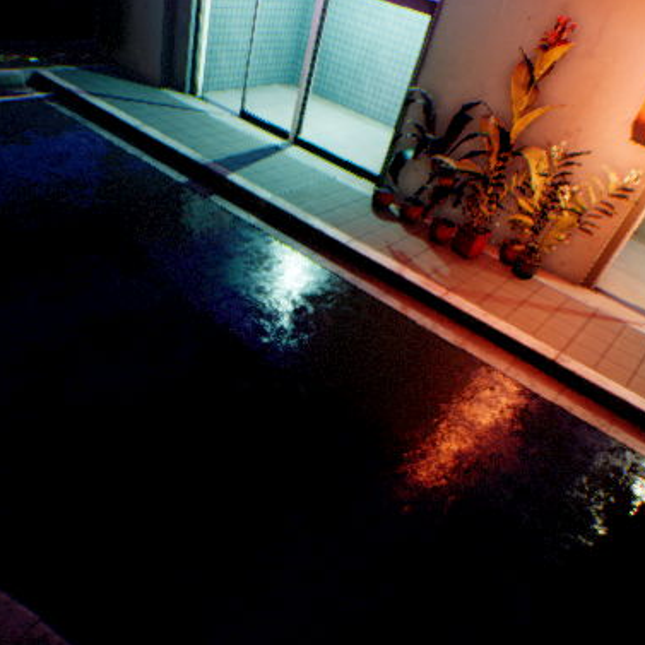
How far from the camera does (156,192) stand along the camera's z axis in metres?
7.58

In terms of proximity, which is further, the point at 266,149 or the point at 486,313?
the point at 266,149

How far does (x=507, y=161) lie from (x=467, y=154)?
604mm

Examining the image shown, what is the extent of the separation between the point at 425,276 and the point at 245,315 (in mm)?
2420

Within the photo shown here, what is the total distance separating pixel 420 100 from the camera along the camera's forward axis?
814 cm

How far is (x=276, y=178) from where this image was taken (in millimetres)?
8375

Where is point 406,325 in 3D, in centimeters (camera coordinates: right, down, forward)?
(90, 8, 637)

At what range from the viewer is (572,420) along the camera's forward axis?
5.70 m

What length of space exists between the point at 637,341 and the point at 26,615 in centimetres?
688

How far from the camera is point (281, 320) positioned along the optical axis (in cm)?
584

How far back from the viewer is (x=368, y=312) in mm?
6405

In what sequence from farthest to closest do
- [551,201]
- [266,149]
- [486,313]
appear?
1. [266,149]
2. [551,201]
3. [486,313]

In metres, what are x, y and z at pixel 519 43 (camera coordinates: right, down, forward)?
(2.24, -3.20, 7.27)

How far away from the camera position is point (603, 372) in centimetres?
617

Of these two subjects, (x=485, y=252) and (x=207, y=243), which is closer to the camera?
(x=207, y=243)

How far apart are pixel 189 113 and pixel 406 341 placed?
6.24m

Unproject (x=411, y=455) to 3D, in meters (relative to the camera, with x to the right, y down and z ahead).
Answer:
(0.74, 1.16, 4.69)

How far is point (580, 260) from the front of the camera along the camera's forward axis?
7597 mm

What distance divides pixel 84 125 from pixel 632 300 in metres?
8.44

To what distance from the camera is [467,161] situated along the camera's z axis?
802cm

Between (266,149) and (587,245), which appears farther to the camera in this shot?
(266,149)

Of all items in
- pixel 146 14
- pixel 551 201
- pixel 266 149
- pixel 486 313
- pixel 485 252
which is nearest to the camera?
pixel 486 313

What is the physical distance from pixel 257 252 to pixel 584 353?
389 cm
